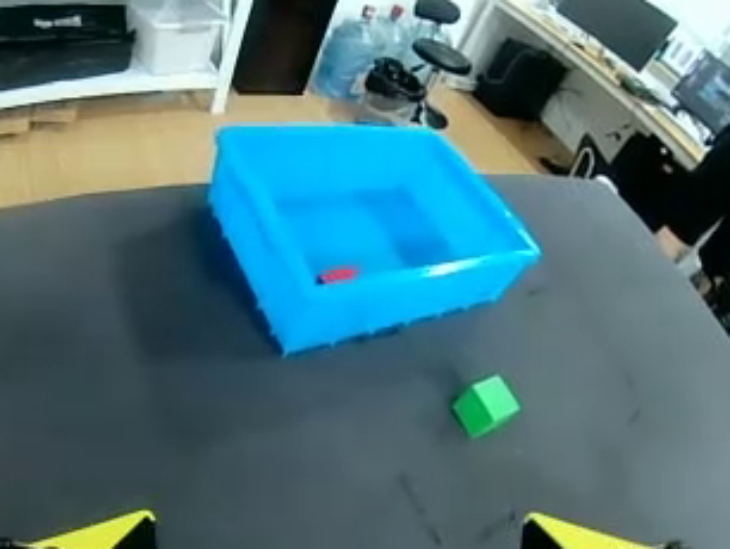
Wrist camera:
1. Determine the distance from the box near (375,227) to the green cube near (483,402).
Just about 19.0 centimetres.
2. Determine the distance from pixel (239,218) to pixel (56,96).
Just about 150.0 centimetres.
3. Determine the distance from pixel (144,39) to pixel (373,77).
Just about 92.0 centimetres.
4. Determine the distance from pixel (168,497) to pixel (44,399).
Just about 9.4 centimetres.
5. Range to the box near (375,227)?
The depth is 44.9 centimetres.
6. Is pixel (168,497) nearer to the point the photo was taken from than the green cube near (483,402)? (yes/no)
Yes.
